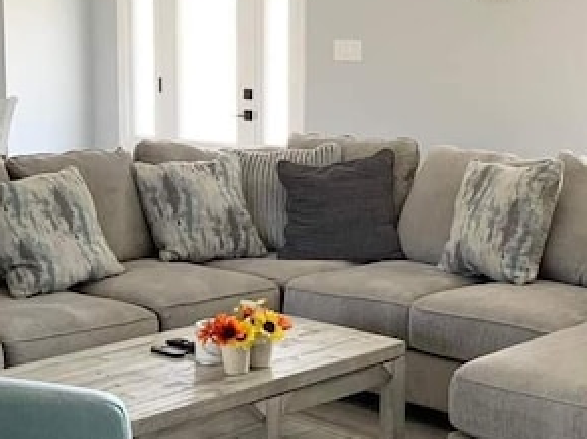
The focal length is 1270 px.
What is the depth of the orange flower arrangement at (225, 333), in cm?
344.1
